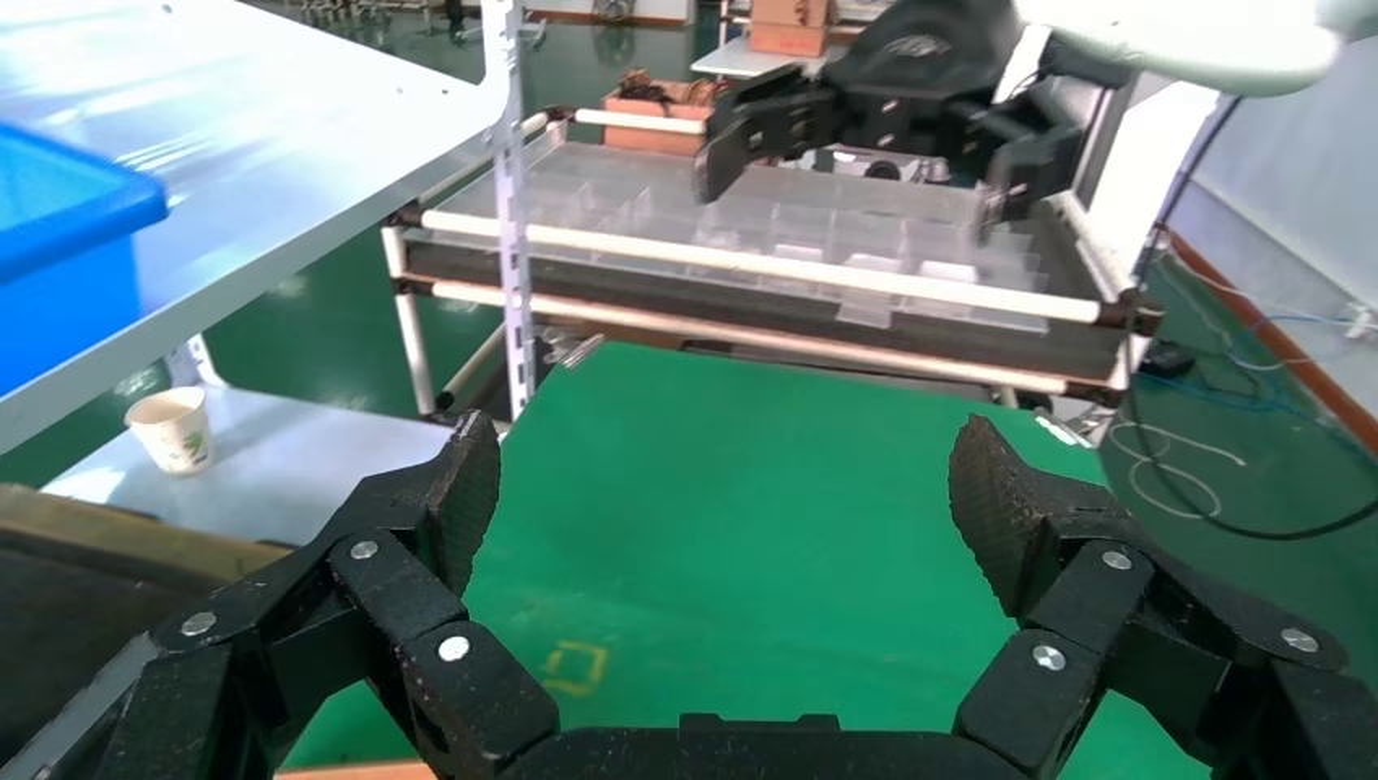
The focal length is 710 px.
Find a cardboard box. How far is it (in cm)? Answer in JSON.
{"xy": [777, 39], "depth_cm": 351.4}
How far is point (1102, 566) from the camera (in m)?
0.103
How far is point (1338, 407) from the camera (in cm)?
207.5
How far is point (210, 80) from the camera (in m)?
0.587
